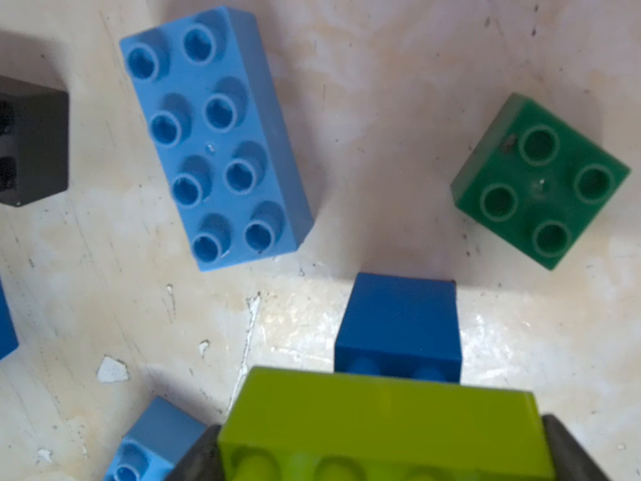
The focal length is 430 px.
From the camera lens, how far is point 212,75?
0.380 ft

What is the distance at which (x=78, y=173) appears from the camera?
15.7 centimetres

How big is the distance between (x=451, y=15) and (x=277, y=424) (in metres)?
0.10

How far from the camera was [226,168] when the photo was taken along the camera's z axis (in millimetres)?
118

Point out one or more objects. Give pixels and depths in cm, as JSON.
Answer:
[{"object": "blue base brick", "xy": [397, 321], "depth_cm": 11.9}]

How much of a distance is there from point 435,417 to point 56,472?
0.19 meters

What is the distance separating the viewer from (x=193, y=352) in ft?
0.56

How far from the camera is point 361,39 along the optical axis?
121 millimetres

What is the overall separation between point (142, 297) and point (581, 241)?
151 mm

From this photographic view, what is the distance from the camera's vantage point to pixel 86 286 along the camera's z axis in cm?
17.2

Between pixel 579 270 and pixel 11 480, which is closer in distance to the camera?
pixel 579 270

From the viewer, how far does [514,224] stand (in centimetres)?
10.9

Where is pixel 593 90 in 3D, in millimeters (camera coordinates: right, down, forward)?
(77, -40, 110)

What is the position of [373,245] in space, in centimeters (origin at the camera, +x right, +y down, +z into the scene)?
(1.8, 0.1, 14.1)

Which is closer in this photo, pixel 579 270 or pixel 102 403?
pixel 579 270

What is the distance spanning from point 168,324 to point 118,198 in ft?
0.15

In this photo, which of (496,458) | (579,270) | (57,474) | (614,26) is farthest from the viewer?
(57,474)

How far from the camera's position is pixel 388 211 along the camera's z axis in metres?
0.14
